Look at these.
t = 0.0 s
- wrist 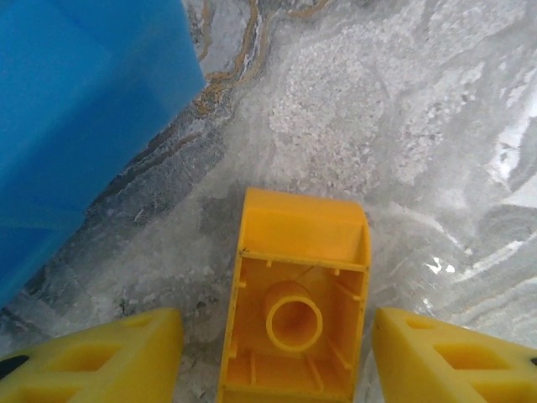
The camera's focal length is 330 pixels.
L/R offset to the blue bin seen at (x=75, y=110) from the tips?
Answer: left: 2.7 cm
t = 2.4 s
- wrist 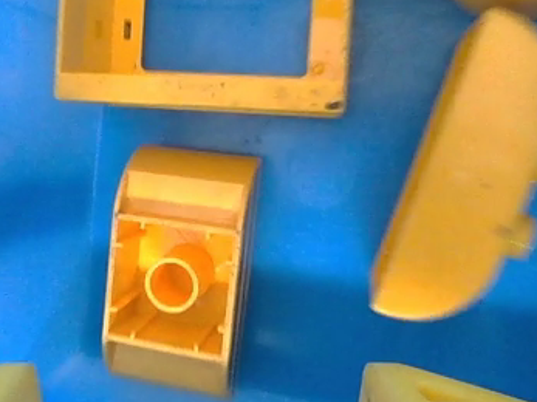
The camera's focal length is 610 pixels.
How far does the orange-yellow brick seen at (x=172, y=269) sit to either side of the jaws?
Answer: left: 0.6 cm
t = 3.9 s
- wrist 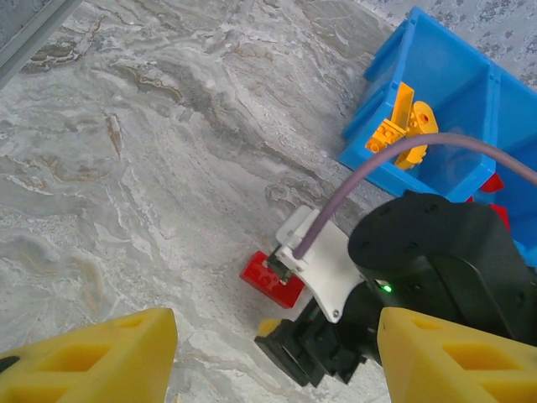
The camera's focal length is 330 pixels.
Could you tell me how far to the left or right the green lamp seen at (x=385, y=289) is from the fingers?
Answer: right: 5.4 cm
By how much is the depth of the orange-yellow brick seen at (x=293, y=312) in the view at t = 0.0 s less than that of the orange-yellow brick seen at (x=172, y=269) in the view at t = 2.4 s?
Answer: 6.4 cm
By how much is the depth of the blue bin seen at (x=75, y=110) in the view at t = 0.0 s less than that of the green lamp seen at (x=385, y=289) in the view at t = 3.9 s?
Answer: 11.9 cm
